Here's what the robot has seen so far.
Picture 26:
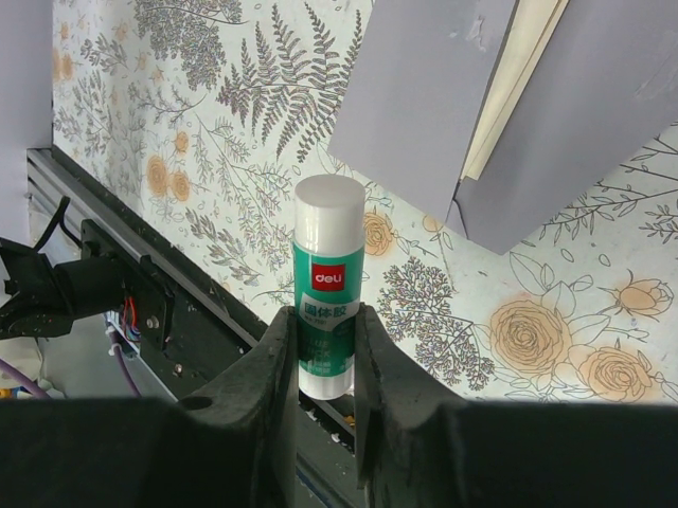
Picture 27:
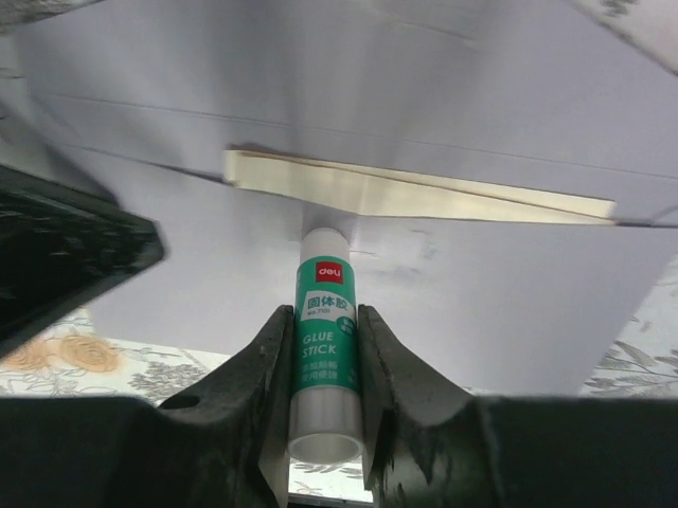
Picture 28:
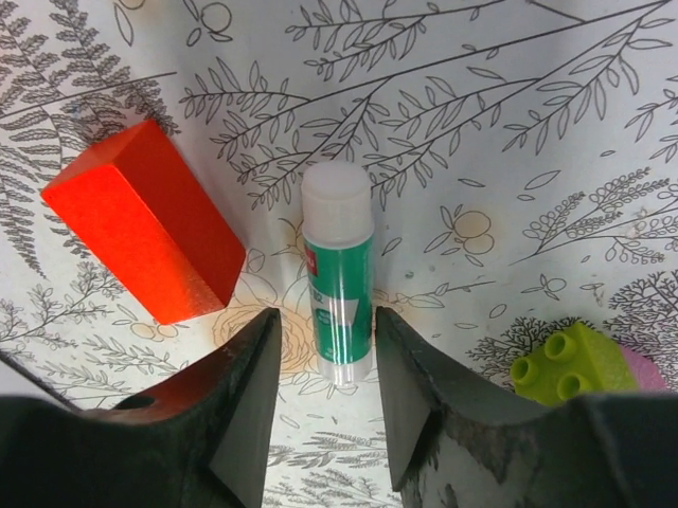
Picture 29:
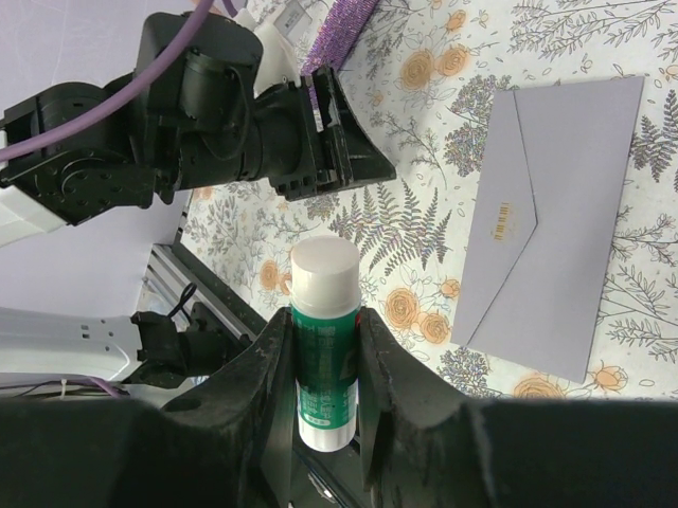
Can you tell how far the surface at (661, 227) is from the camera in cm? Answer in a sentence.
The depth is 30.6 cm.
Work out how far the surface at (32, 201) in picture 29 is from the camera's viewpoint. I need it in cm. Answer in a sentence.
That's 28.6 cm.
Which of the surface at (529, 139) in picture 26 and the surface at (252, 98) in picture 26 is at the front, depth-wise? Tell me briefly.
Looks like the surface at (529, 139) in picture 26.
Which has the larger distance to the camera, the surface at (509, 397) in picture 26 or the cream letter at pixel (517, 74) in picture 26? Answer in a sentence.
The surface at (509, 397) in picture 26 is the farther one.
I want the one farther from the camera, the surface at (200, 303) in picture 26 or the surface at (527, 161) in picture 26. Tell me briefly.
Probably the surface at (200, 303) in picture 26.
